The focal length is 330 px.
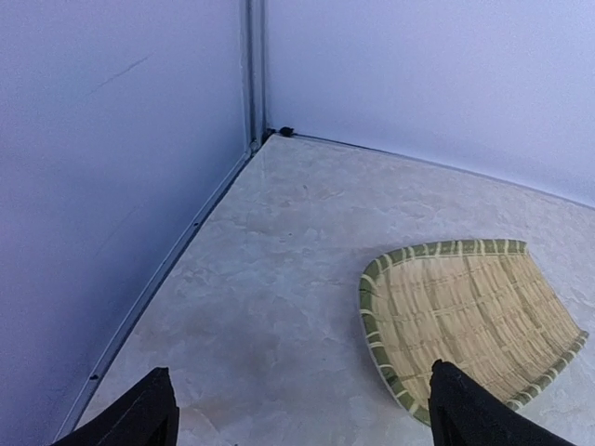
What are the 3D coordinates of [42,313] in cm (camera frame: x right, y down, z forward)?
(-19.3, 6.8, 18.8)

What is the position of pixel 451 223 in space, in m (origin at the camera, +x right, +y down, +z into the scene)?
(0.180, 0.000, 0.360)

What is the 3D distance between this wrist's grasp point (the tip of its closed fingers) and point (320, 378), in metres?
0.151

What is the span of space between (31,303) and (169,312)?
12.2 centimetres

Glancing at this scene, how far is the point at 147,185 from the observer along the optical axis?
29.7 centimetres

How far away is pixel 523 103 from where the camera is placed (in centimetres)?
37.0

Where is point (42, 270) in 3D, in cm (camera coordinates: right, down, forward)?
(-18.6, 3.4, 18.6)

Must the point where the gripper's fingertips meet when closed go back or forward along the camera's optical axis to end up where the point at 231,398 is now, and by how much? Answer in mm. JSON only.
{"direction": "forward", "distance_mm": 121}

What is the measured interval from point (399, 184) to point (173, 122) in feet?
0.932

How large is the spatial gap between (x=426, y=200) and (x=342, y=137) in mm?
183

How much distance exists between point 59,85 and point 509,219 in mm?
490

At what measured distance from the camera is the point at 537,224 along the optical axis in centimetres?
36.5

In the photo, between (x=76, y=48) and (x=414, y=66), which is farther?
(x=414, y=66)

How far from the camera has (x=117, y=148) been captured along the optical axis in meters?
0.243

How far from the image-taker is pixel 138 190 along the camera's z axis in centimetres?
28.5

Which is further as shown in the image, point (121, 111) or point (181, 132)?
point (181, 132)

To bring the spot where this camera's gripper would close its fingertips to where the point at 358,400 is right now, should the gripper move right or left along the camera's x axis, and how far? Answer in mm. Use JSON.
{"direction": "right", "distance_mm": 43}

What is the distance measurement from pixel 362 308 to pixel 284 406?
9.3 centimetres

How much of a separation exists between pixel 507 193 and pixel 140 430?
49.6 centimetres

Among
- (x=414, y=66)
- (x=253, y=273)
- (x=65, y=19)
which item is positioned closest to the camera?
(x=65, y=19)

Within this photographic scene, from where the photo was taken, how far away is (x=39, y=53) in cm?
14.1

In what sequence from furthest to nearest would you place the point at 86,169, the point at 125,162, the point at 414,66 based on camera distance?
the point at 414,66 → the point at 125,162 → the point at 86,169

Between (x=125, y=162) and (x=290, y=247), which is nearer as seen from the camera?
(x=125, y=162)

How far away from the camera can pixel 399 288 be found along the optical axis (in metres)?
0.270

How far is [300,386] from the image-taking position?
22.5 centimetres

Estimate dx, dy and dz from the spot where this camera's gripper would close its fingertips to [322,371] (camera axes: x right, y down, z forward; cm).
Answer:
(1.7, 6.2, 14.0)

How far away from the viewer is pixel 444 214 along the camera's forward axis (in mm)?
373
